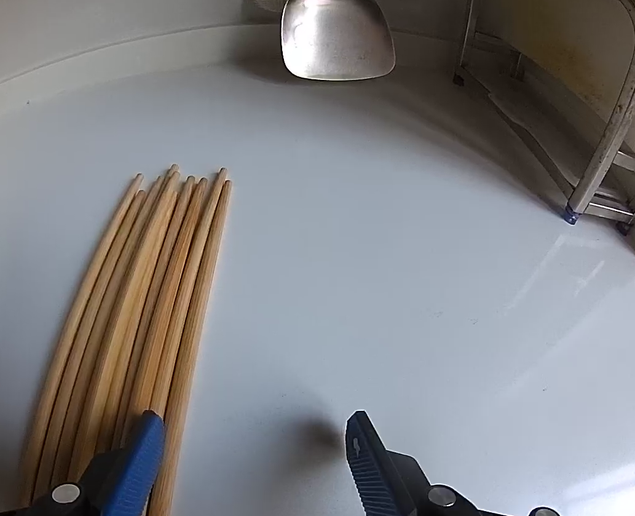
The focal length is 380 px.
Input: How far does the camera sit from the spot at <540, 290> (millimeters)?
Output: 173
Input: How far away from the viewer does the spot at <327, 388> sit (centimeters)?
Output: 13.0
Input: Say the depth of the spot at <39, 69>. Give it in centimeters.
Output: 29.6
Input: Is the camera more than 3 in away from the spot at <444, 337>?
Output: Yes.
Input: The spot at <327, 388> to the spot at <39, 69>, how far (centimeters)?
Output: 43.3
